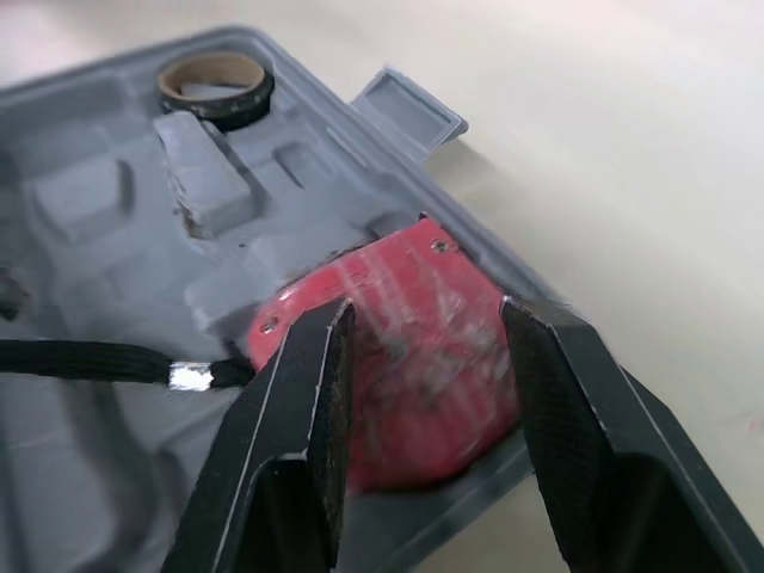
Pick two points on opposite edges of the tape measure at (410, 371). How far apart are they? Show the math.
Physical size ≈ 5.6 cm
Opposite edges: (326, 264), (478, 456)
Size in pixels = √((478 - 326)² + (456 - 264)²) = 245 px
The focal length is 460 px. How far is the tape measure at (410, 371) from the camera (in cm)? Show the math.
Depth = focal length × physical size / size in pixels = 460 × 5.6 / 245 = 10.5 cm
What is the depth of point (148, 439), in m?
0.098
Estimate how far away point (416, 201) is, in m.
0.132
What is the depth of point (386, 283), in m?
0.109
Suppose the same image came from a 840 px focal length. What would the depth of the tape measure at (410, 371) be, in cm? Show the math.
Depth = focal length × physical size / size in pixels = 840 × 5.6 / 245 = 19.2 cm
